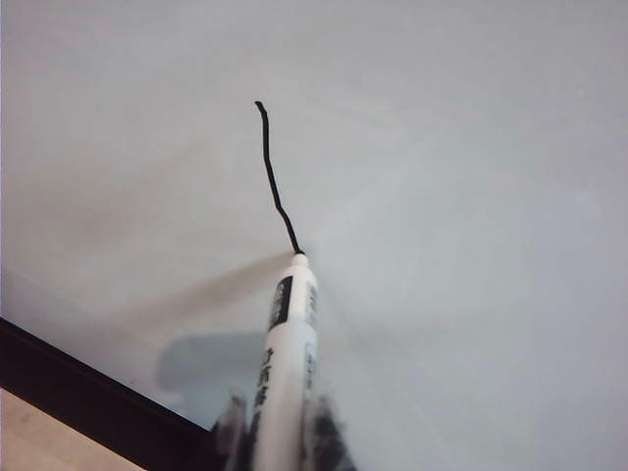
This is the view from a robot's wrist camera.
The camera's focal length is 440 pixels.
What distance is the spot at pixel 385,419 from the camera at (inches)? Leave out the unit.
8.6
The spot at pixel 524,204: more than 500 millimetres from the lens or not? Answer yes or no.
no
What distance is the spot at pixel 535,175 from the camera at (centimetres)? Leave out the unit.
21.8
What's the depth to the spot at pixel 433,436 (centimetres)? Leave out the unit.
21.4
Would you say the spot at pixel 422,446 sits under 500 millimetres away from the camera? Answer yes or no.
yes
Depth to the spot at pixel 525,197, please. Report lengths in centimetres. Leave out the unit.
21.7
